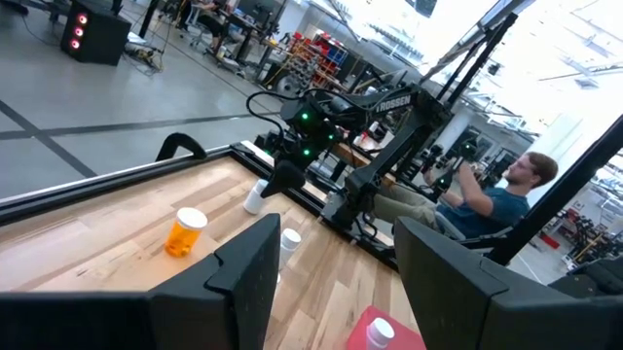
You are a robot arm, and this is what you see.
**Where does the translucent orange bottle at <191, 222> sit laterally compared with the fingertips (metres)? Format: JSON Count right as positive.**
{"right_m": -0.190}

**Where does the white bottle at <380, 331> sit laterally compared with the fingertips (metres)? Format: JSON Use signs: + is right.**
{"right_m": 0.089}

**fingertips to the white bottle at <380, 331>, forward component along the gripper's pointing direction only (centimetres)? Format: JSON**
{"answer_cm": 27.0}

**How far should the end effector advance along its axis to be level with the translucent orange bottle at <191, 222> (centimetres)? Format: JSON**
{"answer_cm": 31.4}

